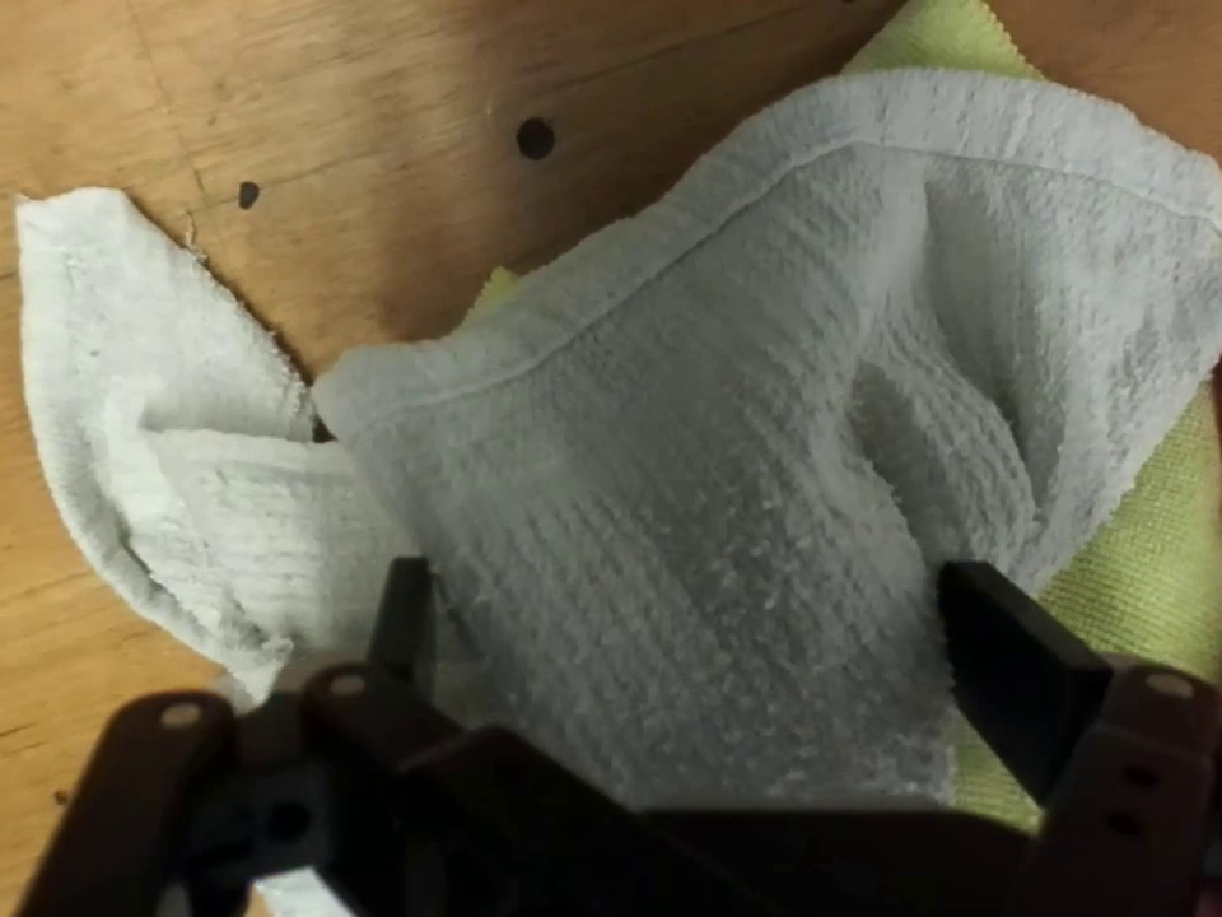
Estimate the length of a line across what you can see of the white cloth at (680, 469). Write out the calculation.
Real size ≈ 25.2 cm
Opposite edges: (90, 558), (1190, 393)
Size in pixels = √((1190 − 90)² + (558 − 393)²) = 1112 px
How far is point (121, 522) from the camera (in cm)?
25.0
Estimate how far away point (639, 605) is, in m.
0.15
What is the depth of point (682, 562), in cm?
14.8
